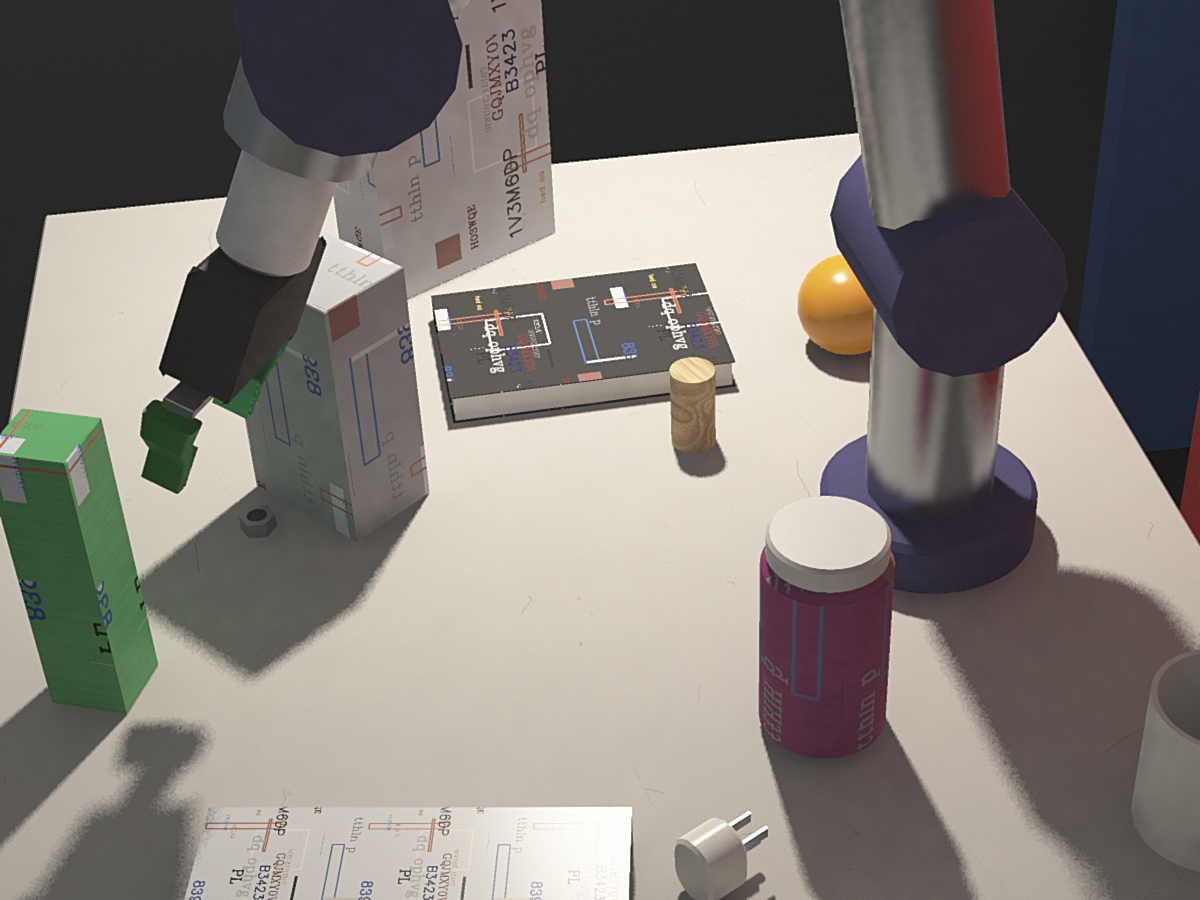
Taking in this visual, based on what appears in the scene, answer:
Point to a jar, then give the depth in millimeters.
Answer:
[825, 626], 993 millimeters

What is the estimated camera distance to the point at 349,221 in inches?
56.24

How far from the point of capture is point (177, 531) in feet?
4.05

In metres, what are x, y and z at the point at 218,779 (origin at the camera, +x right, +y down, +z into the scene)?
(-0.202, 0.175, 1.062)

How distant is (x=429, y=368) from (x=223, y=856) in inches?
18.46

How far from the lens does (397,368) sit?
118.7cm

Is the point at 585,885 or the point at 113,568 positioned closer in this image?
the point at 585,885

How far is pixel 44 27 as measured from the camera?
406.1 cm

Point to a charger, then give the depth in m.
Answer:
(715, 857), 0.958 m

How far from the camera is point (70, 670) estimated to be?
1.09 meters

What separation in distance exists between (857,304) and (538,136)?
0.29 m

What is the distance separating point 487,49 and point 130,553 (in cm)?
48.3

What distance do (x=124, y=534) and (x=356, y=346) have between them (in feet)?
0.57

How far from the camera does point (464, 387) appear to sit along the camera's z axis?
131.2 centimetres

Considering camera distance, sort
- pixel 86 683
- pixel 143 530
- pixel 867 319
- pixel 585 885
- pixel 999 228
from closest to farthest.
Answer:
pixel 585 885
pixel 999 228
pixel 86 683
pixel 143 530
pixel 867 319

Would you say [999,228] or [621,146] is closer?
[999,228]

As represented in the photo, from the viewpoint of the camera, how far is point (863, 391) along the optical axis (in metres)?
1.32

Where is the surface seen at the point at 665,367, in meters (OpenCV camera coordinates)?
(0.043, -0.055, 1.322)

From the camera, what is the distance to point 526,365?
52.37 inches
